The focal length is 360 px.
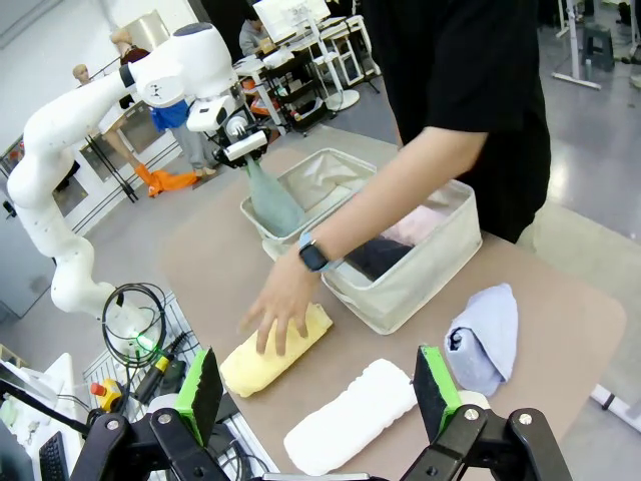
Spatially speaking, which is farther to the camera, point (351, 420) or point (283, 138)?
point (283, 138)

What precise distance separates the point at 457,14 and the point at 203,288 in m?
0.826

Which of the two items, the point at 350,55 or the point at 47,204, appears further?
the point at 350,55

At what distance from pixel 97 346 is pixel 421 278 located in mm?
2728

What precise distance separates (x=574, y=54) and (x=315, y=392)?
3.286 metres

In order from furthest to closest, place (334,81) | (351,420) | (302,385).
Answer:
(334,81) > (302,385) > (351,420)

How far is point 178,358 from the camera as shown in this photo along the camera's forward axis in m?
0.974

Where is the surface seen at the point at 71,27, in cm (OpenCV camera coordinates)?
(-277.9, -245.4, 280.8)

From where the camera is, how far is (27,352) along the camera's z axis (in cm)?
279.6

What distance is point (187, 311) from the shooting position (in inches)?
34.58

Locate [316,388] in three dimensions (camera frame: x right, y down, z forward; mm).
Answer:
(-8, 247, 612)

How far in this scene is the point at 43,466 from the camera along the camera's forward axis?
696 millimetres

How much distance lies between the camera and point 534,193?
26.00 inches

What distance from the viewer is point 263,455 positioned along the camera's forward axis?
69.5 cm

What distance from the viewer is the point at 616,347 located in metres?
0.436

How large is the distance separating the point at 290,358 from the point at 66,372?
3.176ft

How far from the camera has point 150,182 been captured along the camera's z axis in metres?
3.580

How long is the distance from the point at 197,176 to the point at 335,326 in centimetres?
317.1

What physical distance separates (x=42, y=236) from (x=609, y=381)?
6.172 feet

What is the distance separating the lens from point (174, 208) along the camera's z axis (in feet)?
10.789

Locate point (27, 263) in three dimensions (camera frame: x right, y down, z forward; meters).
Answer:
(-3.470, 0.175, 3.300)

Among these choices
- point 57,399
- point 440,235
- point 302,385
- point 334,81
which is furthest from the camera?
point 334,81

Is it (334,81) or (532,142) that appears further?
(334,81)
